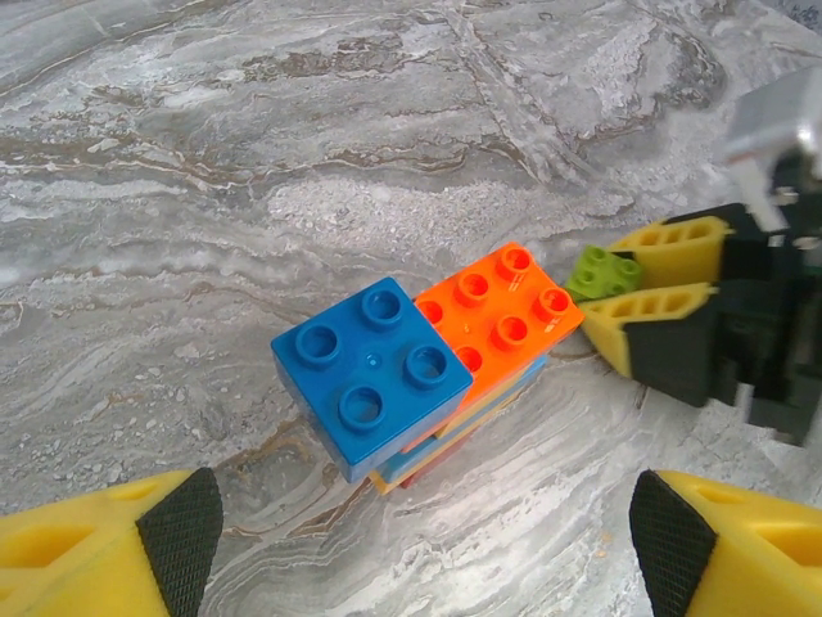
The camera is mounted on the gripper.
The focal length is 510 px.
> Turning the picture a quarter turn clockwise, is the lime green brick at (x=604, y=275) then below or above the blue toy brick at (x=375, y=378)?
A. above B. below
B. below
> After rotating the frame by 180°, which direction from the blue toy brick at (x=375, y=378), right or left, would you look to find the lime green brick at (x=604, y=275)?
A. right B. left
B. left
